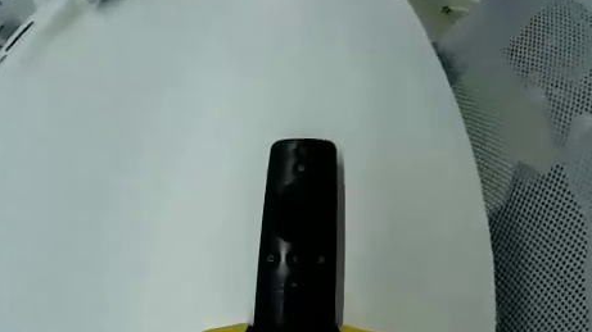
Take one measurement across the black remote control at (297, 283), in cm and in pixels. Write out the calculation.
Physical size ≈ 3.3 cm
Edge pixels: (257, 280), (334, 286)
Size in the image = √((334 − 257)² + (286 − 280)²) = 77 px
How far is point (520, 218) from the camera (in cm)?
14.1
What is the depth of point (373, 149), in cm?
16.5
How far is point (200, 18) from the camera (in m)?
0.232
